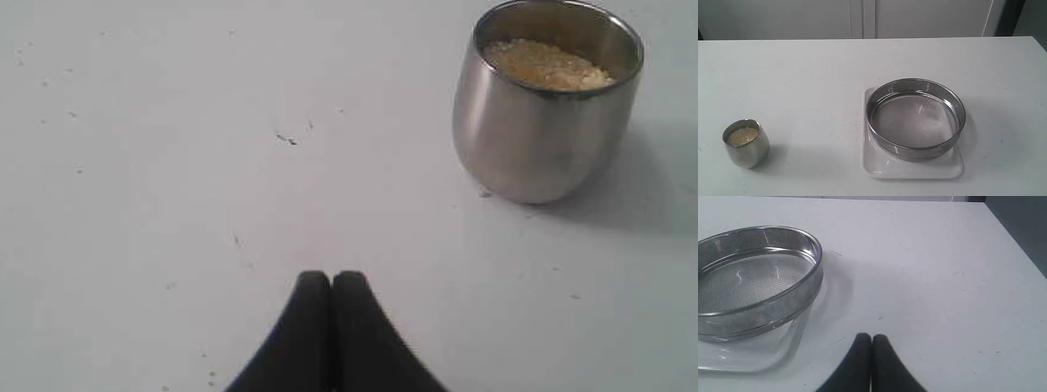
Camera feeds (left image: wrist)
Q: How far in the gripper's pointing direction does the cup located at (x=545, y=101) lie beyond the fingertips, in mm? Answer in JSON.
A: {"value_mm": 114}
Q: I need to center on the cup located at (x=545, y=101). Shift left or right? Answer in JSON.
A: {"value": "right"}
